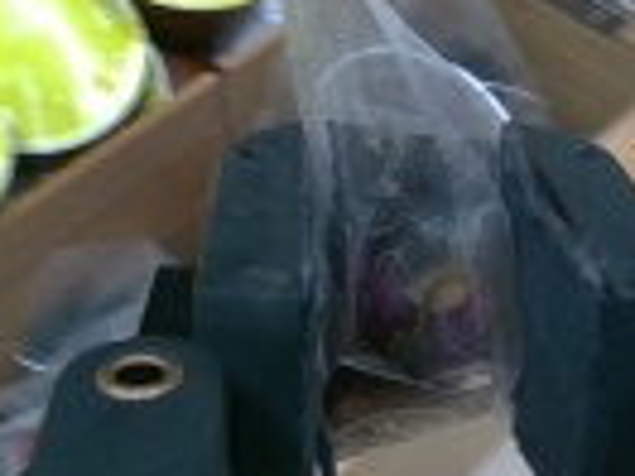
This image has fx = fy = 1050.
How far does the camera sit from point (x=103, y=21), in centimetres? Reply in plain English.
The distance from the camera to point (x=103, y=21) is 23.8 centimetres.
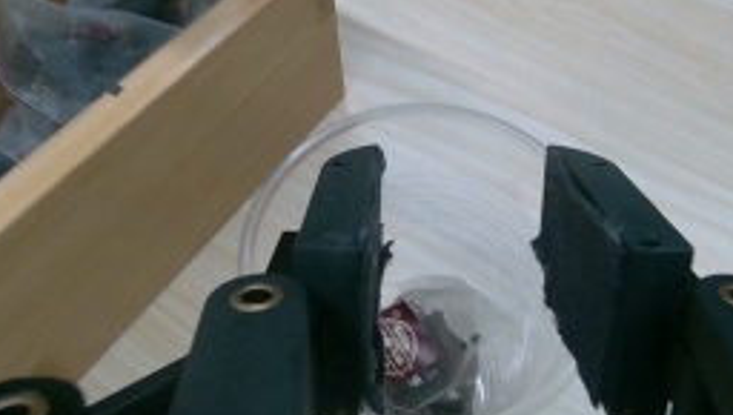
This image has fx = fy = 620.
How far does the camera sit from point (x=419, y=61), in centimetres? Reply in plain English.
The distance from the camera to point (x=419, y=61) is 27.4 centimetres.
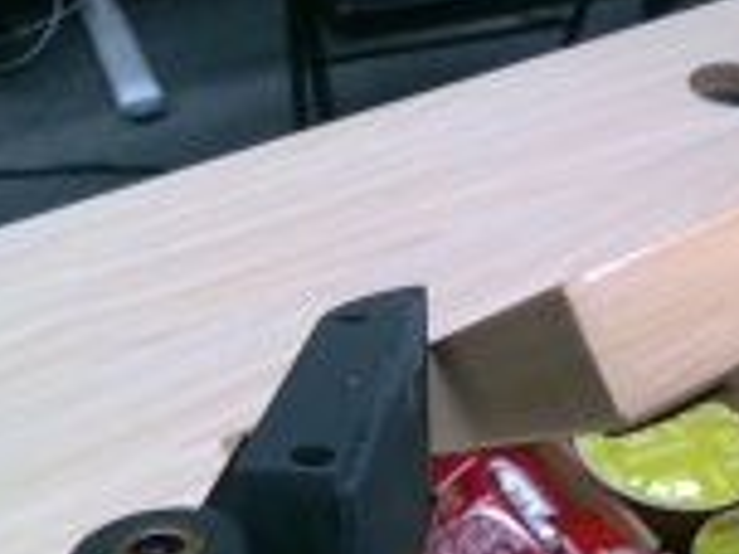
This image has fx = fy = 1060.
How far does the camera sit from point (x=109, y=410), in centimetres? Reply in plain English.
The distance from the camera to point (x=109, y=410) is 42.3 centimetres.
